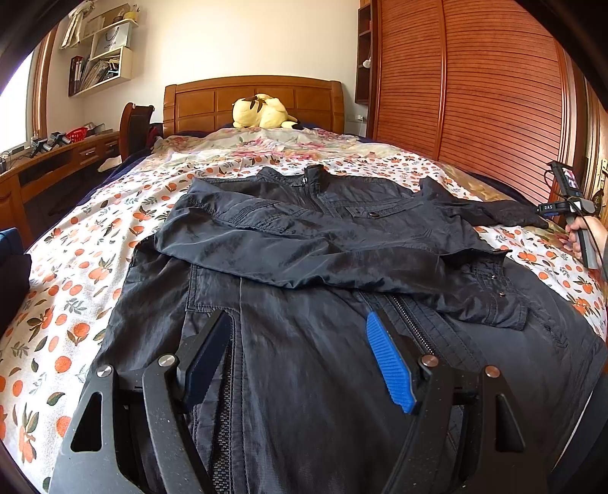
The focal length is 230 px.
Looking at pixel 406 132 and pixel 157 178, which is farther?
pixel 406 132

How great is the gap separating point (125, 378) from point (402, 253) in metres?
0.232

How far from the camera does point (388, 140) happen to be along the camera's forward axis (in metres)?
1.309

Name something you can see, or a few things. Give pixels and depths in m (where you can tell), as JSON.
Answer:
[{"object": "zip", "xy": [412, 323], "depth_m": 0.166}, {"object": "yellow plush toy", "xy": [262, 110], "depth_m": 1.307}, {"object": "bed", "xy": [76, 243]}]

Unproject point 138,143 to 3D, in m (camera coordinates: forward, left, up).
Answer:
(0.957, 0.879, 0.623)

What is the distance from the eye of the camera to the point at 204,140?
1.206 meters

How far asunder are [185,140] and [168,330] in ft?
4.708

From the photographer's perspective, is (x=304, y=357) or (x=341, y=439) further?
(x=304, y=357)

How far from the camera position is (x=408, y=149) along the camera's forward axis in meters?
1.149

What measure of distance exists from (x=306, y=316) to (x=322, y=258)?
6.4 cm

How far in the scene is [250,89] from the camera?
4.504ft

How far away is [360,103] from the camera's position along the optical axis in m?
1.602

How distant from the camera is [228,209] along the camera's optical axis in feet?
1.081

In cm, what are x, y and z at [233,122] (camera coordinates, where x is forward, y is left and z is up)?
(140.9, 45.8, 94.4)

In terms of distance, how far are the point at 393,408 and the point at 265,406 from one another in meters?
0.071

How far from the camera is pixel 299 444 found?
0.281 feet

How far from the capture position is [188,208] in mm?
305

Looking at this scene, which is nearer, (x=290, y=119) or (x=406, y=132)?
(x=406, y=132)
